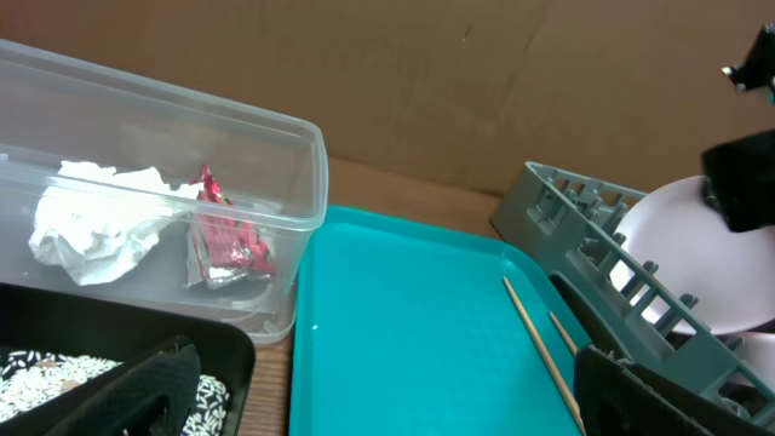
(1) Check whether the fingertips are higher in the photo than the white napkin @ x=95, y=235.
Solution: No.
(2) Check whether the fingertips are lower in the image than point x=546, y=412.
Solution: No.
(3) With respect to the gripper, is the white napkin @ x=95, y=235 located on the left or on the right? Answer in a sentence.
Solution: Compared with the jaws, the white napkin @ x=95, y=235 is off to the left.
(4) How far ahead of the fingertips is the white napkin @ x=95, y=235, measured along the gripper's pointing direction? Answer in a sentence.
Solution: Looking down the gripper's axis, the fingertips are behind the white napkin @ x=95, y=235 by 14.4 cm.
